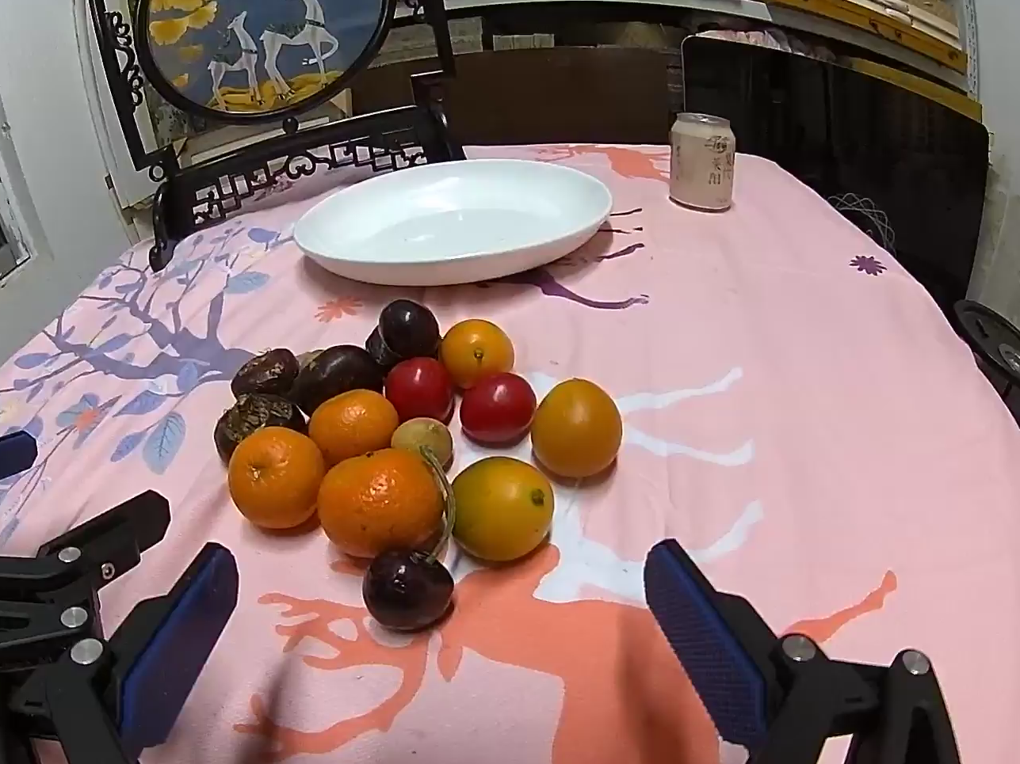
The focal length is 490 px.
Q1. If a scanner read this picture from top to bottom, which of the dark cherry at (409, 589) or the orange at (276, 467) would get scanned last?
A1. the dark cherry

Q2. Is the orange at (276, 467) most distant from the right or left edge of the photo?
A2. right

